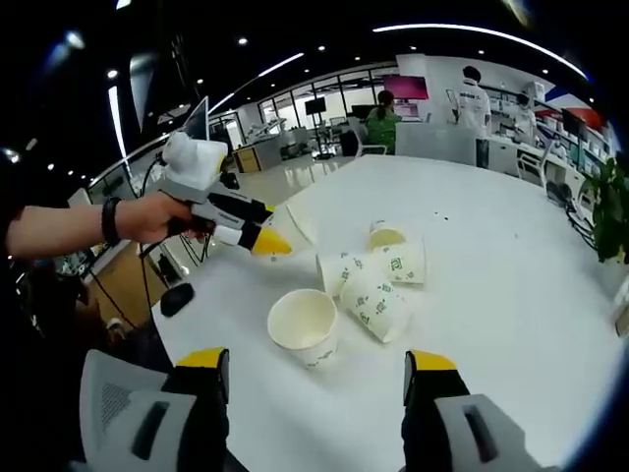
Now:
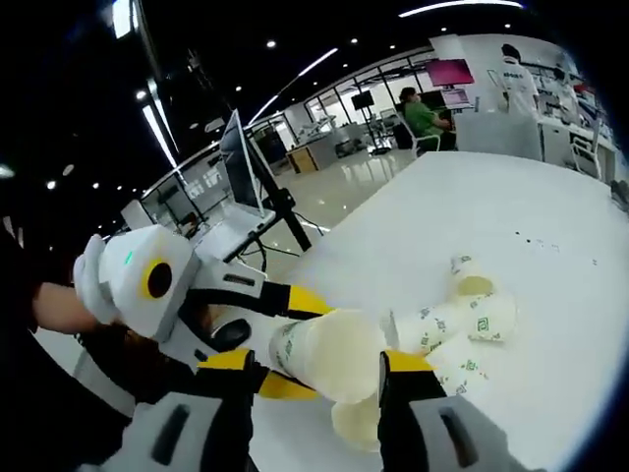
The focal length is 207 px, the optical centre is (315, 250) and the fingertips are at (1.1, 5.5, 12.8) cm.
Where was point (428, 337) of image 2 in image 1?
[348, 272]
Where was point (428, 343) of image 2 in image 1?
[349, 277]
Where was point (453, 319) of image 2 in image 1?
[369, 259]
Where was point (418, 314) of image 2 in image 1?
[338, 255]
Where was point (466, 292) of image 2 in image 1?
[380, 243]
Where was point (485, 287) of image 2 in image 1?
[396, 239]
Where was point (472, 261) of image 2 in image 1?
[385, 222]
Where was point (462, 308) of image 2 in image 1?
[377, 252]
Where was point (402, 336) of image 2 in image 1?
[325, 270]
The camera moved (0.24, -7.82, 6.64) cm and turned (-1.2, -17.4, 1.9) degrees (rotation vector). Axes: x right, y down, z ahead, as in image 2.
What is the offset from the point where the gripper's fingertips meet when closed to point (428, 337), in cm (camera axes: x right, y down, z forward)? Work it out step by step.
In image 1: (348, 272)
Lens distortion: too large to triangulate
Estimated depth: about 19.6 cm
Right of the camera: about 13.0 cm
Down from the camera: about 10.0 cm
Offset = (right, down, depth) - fingertips = (13.0, 10.0, 19.6) - (1.1, 5.5, 12.8) = (11.9, 4.5, 6.8) cm
If I closed now, would that point be between the fingertips? no
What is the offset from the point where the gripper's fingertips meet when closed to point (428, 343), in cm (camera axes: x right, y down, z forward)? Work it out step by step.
In image 1: (349, 277)
Lens distortion: too large to triangulate
Estimated depth: about 19.5 cm
Right of the camera: about 13.1 cm
Down from the camera: about 10.7 cm
Offset = (right, down, depth) - fingertips = (13.1, 10.7, 19.5) - (1.1, 5.5, 12.8) = (12.0, 5.2, 6.7) cm
If I closed now, would that point be between the fingertips? no
